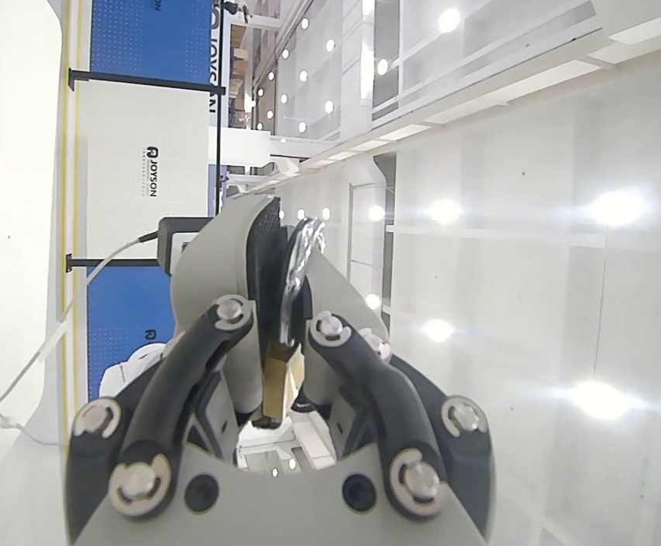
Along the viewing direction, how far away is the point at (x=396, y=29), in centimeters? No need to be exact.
653 cm.
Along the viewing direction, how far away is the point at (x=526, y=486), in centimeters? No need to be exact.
608 cm.
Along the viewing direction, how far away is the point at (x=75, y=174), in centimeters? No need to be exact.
262 cm.
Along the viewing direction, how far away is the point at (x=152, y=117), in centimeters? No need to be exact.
272 cm.
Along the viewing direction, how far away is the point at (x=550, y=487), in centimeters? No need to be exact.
575 cm.
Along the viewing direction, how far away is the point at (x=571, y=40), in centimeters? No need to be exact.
407 cm.
